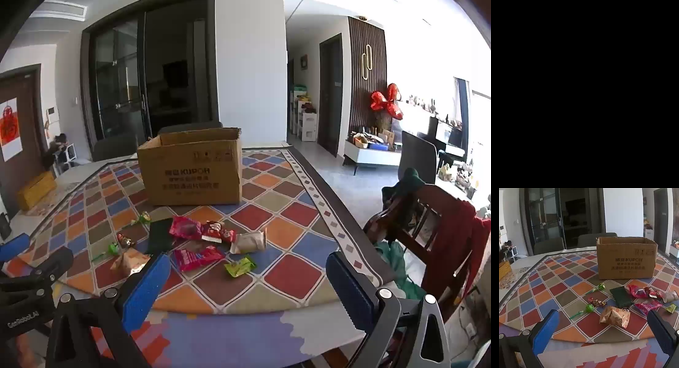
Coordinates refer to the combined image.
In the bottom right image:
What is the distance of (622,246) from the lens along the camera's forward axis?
1.125 ft

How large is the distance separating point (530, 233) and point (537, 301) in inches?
76.00

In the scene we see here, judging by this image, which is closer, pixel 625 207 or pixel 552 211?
pixel 625 207

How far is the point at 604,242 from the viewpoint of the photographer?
0.482 m

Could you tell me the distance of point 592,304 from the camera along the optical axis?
0.326 m

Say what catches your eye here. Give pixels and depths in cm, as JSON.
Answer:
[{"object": "dark green packet", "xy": [619, 297], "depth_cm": 30.8}, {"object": "open cardboard box", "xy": [626, 257], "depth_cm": 36.3}, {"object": "tan packet", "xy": [615, 317], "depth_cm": 23.1}]

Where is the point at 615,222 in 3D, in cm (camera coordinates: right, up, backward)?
(37.2, 83.6, -140.6)

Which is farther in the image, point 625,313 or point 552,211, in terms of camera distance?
point 552,211

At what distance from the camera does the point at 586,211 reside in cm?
158.4

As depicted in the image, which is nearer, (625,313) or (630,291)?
(625,313)

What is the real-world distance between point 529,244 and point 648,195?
4090 mm

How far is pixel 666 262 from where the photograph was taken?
501mm

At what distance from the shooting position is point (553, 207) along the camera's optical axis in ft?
4.858

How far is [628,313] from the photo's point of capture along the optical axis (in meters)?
0.256

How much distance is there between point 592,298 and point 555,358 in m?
0.210

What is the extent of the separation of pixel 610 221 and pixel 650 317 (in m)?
1.608

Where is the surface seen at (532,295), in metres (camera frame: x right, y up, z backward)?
(-0.250, -0.073, -0.414)

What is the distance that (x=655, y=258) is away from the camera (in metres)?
0.339
